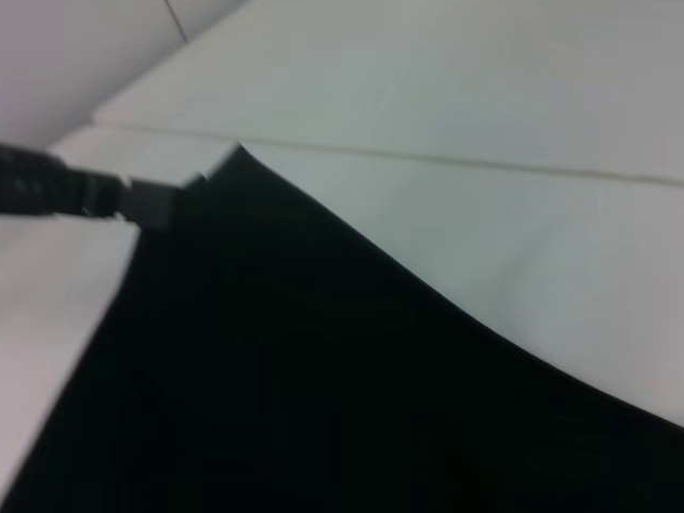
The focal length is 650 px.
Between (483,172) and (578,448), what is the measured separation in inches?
7.69

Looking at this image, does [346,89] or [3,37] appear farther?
[3,37]

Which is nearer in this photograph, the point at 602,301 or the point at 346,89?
the point at 602,301

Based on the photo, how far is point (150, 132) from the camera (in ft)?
2.055

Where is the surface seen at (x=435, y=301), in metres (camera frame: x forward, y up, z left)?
(0.321, -0.022, -0.046)

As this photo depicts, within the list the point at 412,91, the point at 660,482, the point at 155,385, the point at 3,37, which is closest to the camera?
the point at 660,482

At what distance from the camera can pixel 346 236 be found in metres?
0.387

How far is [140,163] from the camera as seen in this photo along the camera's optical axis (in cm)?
57.6

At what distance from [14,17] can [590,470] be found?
70.5 cm

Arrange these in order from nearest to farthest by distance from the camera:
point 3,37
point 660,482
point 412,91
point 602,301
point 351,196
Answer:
point 660,482 → point 602,301 → point 351,196 → point 412,91 → point 3,37

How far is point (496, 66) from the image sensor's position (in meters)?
0.491

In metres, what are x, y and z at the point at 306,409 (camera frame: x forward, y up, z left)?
(0.296, -0.069, 0.016)

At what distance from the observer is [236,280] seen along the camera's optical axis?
1.269ft

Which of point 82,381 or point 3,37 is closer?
point 82,381

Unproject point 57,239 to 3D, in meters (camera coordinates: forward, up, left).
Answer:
(0.514, 0.013, 0.220)

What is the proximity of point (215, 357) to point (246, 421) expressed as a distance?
0.051 m

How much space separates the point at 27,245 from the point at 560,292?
415 millimetres

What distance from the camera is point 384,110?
19.57 inches

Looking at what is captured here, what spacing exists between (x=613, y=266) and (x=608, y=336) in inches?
1.67

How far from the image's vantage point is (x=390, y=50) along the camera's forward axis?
581mm

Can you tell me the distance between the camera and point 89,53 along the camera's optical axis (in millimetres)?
754

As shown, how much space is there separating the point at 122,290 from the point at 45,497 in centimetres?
14.4

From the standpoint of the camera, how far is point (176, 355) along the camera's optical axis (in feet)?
1.161
